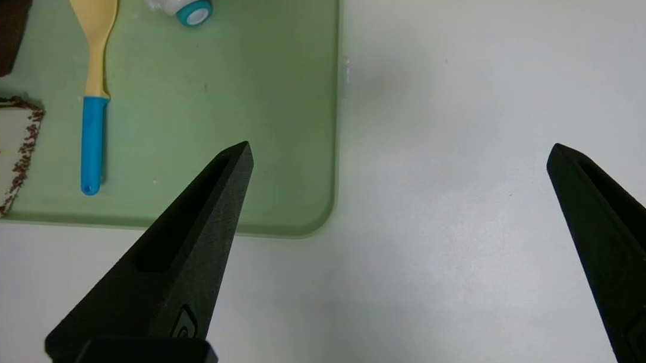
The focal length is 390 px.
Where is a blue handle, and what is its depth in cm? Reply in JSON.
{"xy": [94, 103], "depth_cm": 29.7}
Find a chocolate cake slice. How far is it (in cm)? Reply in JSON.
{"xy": [12, 116], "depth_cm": 29.2}
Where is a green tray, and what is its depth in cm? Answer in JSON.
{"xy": [221, 83], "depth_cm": 30.2}
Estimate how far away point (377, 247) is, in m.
0.31
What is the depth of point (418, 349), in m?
0.31
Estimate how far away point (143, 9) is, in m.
0.30
